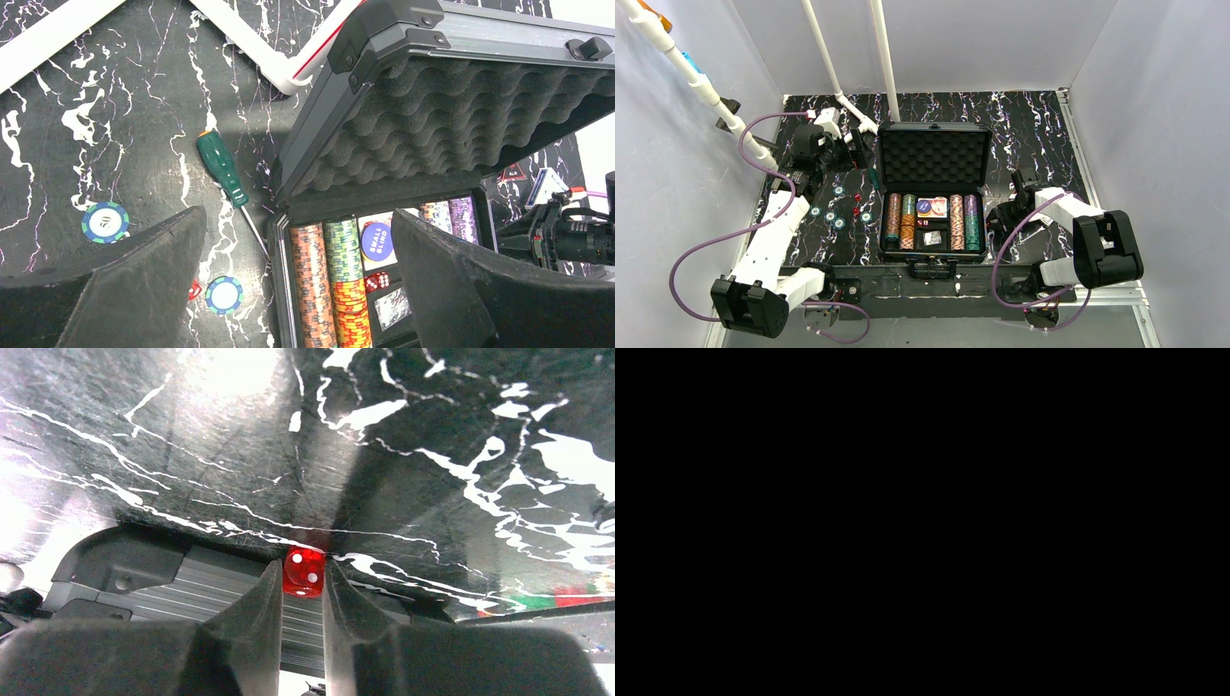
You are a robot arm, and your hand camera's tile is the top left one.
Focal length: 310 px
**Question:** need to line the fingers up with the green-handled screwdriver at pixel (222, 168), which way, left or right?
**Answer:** Left

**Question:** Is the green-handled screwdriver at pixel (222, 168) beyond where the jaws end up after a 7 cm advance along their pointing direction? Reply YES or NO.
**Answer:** YES

